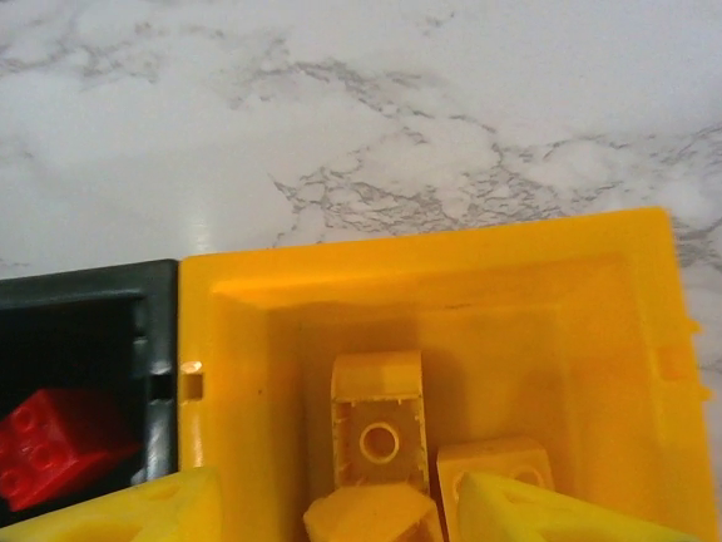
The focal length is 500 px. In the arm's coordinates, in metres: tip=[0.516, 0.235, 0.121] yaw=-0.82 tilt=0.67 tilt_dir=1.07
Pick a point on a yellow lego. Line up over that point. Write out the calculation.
Yellow lego: at (376, 533)
Going straight down, the gripper lands at: (396, 456)
Error right in the picture ≈ -0.004 m
Error up in the picture ≈ -0.020 m
Picture right, in the arm's axes = (cos(yaw), sin(yaw)) = (cos(-0.82), sin(-0.82)) = (0.682, -0.731)
Picture up, in the arm's axes = (-sin(yaw), cos(yaw)) = (0.731, 0.682)
Move = error right · picture right + error up · picture up = -0.004 · (0.682, -0.731) + (-0.020) · (0.731, 0.682) = (-0.017, -0.011) m
New position = tip + move = (0.516, 0.235) + (-0.017, -0.011) = (0.499, 0.224) m
Distance to move = √((-0.017)² + (-0.011)²) = 0.02025 m
Lined up already (within 0.02 m)? 0.02025 ≥ 0.02, so no
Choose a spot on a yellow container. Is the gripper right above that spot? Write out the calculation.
Yellow container: at (552, 329)
Going straight down, the gripper lands at: (396, 456)
Error right in the picture ≈ 0.055 m
Error up in the picture ≈ 0.044 m
Picture right, in the arm's axes = (cos(yaw), sin(yaw)) = (cos(-0.82), sin(-0.82)) = (0.682, -0.731)
Picture up, in the arm's axes = (-sin(yaw), cos(yaw)) = (0.731, 0.682)
Move = error right · picture right + error up · picture up = 0.055 · (0.682, -0.731) + 0.044 · (0.731, 0.682) = (0.070, -0.010) m
New position = tip + move = (0.516, 0.235) + (0.070, -0.010) = (0.586, 0.225) m
Distance to move = √(0.070² + (-0.010)²) = 0.071 m
Lined up (within 0.02 m)? 0.071 ≥ 0.02, so no
